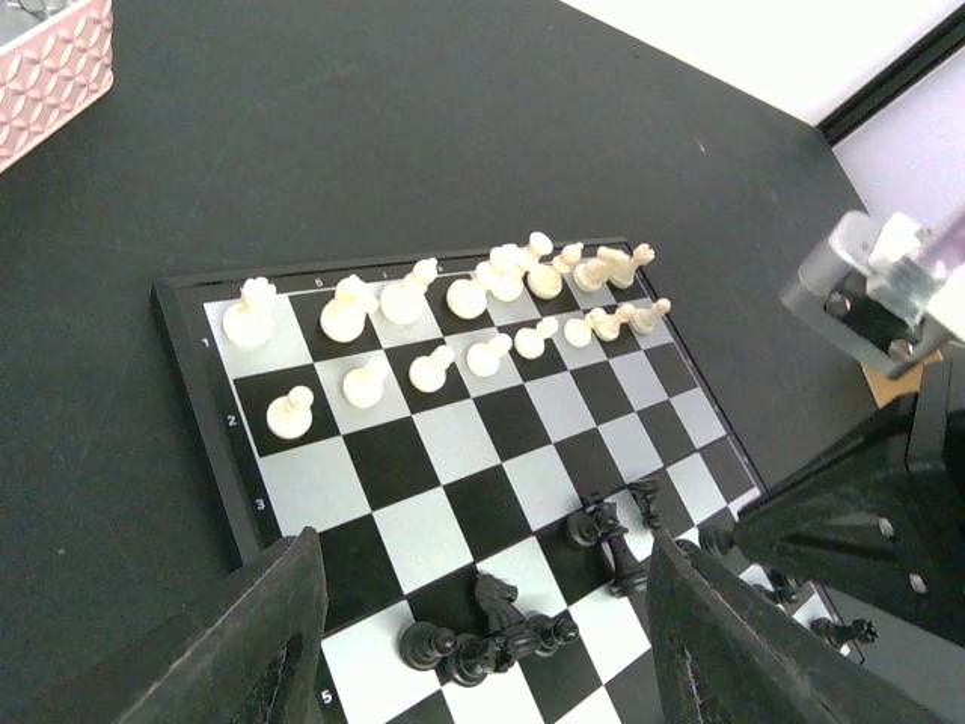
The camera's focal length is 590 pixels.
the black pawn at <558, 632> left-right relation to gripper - Right
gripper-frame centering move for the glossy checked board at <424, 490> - Left by 26 millimeters and down by 73 millimeters
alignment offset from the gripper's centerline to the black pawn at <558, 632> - Right by 25 millimeters and down by 111 millimeters
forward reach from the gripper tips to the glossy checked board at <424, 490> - 115 millimeters
